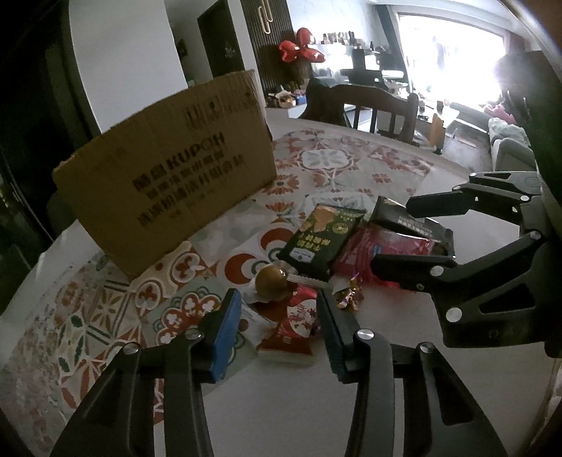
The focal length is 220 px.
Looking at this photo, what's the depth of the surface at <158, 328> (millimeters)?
159 mm
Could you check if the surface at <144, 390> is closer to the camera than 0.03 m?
no
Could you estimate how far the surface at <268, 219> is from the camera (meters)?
0.232 m
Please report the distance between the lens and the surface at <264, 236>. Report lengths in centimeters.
21.5 cm
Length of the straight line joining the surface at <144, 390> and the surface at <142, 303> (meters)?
0.160 m
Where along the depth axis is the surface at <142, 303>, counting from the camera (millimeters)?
181 mm
